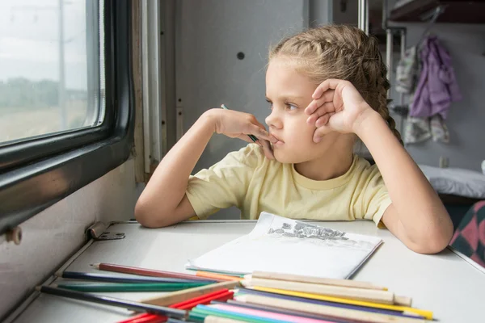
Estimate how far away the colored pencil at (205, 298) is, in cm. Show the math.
Edges: (170, 307), (233, 291)
Physical span across the view ~ 6.8 cm
Span in the image = sqrt((233 - 170)**2 + (307 - 291)**2) = 65 px
Focal length ~ 460 px
Distance = focal length * physical span / span in the image = 460 * 6.8 / 65 = 48.1 cm
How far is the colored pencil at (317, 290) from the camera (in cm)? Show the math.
Edges: (243, 281), (410, 300)
Physical span across the view ~ 18.3 cm
Span in the image = sqrt((410 - 243)**2 + (300 - 281)**2) = 168 px
Distance = focal length * physical span / span in the image = 460 * 18.3 / 168 = 50.1 cm
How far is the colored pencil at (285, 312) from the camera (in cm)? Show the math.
Edges: (226, 301), (347, 322)
Physical span across the view ~ 12.3 cm
Span in the image = sqrt((347 - 226)**2 + (322 - 301)**2) = 123 px
Distance = focal length * physical span / span in the image = 460 * 12.3 / 123 = 46.0 cm
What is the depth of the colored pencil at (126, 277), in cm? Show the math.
Edges: (61, 272), (212, 282)
Physical span across the view ~ 18.8 cm
Span in the image = sqrt((212 - 61)**2 + (282 - 272)**2) = 151 px
Distance = focal length * physical span / span in the image = 460 * 18.8 / 151 = 57.3 cm
